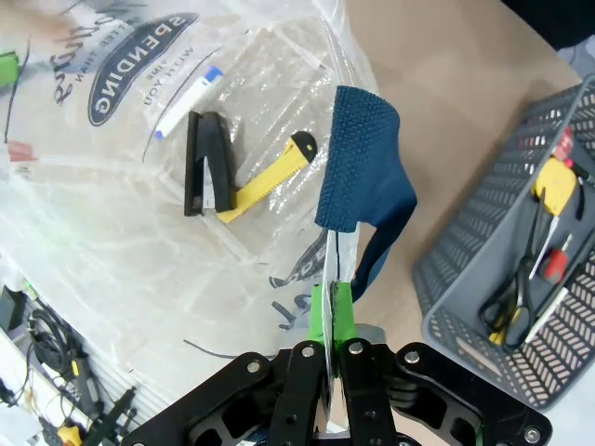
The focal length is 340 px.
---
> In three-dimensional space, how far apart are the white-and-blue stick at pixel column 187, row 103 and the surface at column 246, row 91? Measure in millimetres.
69 millimeters
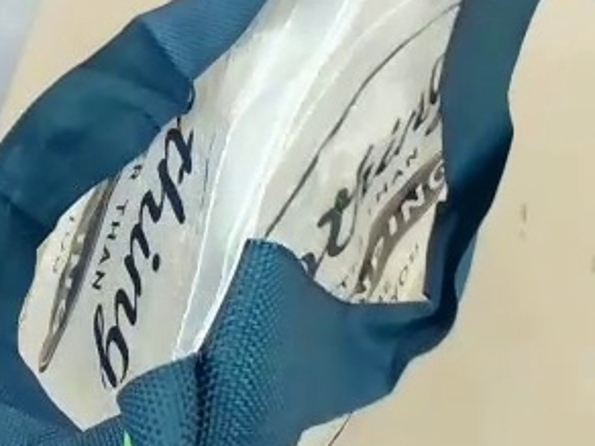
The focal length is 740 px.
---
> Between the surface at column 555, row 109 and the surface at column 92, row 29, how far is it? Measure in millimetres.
285 millimeters
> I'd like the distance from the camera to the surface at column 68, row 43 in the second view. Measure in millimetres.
407 millimeters
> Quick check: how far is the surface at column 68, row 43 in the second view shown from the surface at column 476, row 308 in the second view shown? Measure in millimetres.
278 millimeters
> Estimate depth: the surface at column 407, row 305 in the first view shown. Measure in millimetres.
376 millimeters
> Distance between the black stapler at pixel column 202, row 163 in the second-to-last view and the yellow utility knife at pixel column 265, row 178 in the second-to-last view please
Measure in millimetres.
71 millimeters
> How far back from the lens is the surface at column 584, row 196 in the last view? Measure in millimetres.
432 millimeters
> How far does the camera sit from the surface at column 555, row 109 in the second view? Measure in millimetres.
440 millimeters
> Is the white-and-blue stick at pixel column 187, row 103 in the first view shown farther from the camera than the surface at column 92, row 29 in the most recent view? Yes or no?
no
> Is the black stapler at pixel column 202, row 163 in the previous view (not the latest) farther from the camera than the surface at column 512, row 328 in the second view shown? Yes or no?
no
